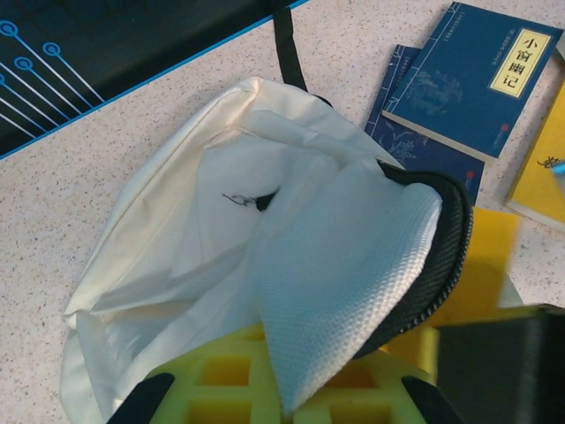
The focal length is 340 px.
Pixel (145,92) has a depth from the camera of 47cm.
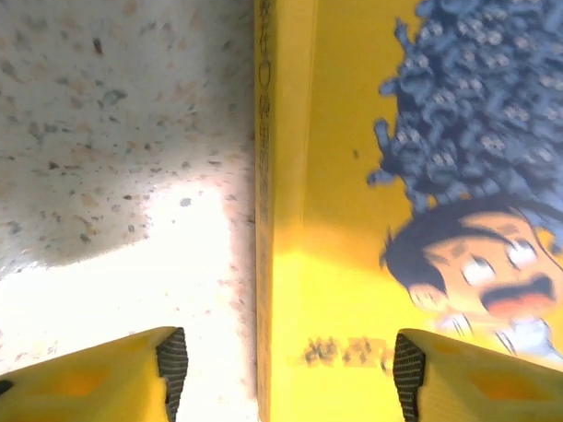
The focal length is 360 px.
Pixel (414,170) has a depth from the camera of 9cm.
